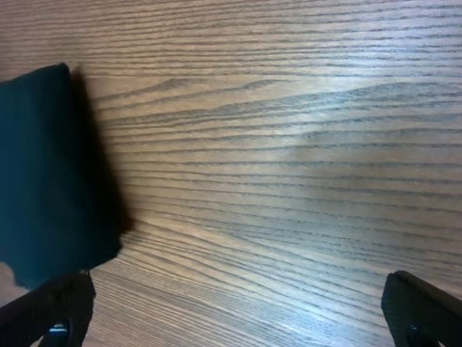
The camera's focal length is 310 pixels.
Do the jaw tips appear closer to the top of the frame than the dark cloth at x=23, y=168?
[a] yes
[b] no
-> b
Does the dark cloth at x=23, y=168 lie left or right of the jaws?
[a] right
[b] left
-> b
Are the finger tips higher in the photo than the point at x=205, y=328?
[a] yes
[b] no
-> a
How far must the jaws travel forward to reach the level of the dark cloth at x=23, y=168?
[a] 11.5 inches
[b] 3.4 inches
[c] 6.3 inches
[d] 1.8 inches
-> c
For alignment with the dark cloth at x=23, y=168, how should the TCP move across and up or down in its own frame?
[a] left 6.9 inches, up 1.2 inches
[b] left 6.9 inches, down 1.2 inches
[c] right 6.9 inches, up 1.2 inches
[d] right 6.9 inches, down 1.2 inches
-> b
